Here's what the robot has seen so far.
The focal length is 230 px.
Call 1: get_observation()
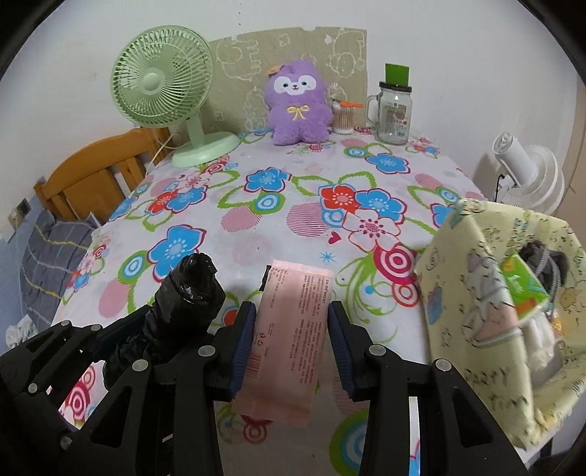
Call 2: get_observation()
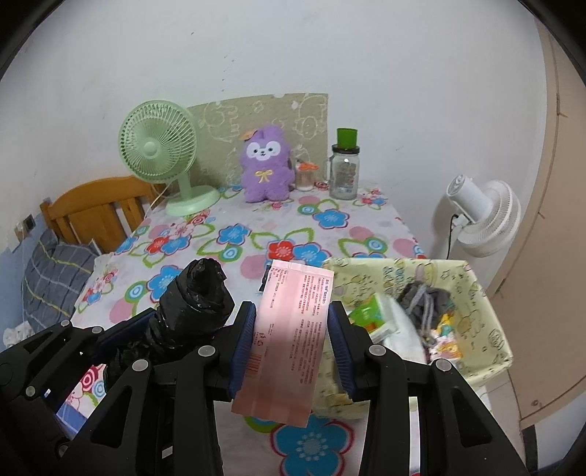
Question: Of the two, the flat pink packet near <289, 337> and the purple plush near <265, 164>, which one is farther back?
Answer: the purple plush

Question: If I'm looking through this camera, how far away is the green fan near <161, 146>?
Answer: ~40.4 centimeters

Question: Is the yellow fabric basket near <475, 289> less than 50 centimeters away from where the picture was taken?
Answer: yes

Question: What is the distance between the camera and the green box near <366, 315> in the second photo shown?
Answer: ~20.8 centimeters

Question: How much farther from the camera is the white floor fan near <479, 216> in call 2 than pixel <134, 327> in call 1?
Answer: 42.0 centimeters

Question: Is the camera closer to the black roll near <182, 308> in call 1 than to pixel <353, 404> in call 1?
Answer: yes

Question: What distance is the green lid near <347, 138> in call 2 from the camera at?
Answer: ~48.7 centimeters

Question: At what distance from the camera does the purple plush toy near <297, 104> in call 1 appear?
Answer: ~38.9 centimeters

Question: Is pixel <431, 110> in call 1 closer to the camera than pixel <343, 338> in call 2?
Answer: no

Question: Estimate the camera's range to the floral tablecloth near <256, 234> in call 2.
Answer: ~46.8 centimeters

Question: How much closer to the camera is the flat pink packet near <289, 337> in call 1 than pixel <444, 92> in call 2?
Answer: 35.4 centimeters

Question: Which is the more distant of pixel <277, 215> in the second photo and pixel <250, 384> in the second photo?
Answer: pixel <277, 215> in the second photo

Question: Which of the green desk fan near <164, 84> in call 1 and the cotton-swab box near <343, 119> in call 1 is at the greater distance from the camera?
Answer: the cotton-swab box

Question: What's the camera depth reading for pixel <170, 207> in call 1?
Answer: ~32.6 centimeters

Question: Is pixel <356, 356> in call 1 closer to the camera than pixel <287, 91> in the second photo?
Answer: yes

